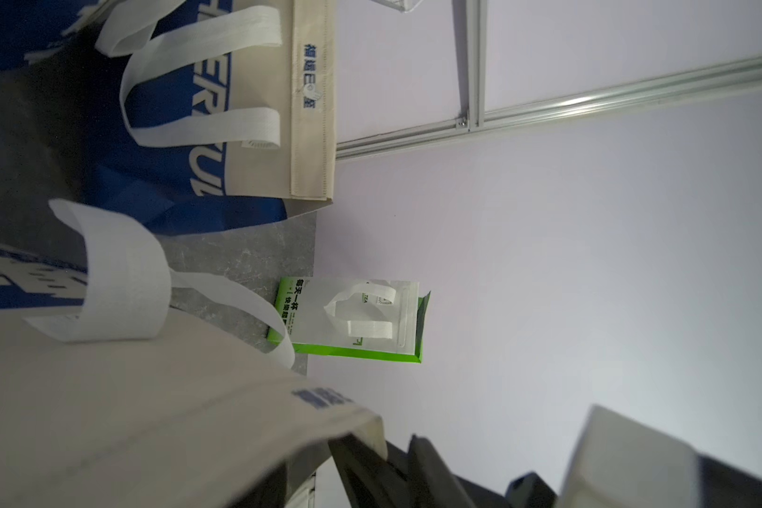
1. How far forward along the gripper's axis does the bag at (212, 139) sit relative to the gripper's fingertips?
20.1cm
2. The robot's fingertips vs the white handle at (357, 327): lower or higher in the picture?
lower
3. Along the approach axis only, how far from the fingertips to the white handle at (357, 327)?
35.3cm
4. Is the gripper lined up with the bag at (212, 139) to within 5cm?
no
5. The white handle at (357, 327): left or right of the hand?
right
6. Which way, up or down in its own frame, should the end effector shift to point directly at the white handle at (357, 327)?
down
